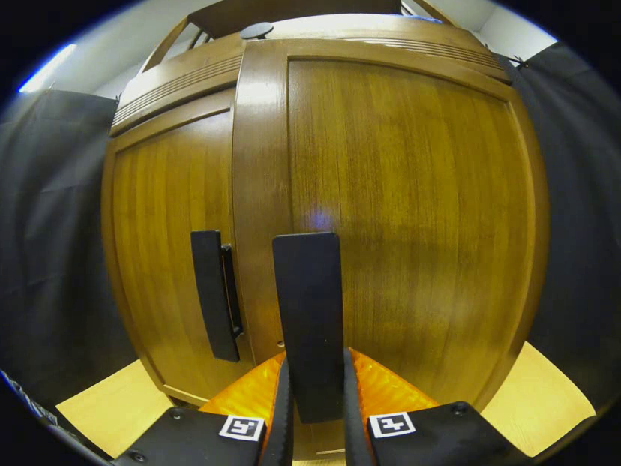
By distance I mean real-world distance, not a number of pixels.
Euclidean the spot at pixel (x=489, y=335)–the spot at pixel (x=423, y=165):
6 inches
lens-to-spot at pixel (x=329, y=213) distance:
6 inches
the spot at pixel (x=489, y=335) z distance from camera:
5 inches
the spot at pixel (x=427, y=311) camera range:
6 inches
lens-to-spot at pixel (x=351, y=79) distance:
5 inches
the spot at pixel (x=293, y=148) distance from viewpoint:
5 inches
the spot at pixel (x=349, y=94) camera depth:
5 inches
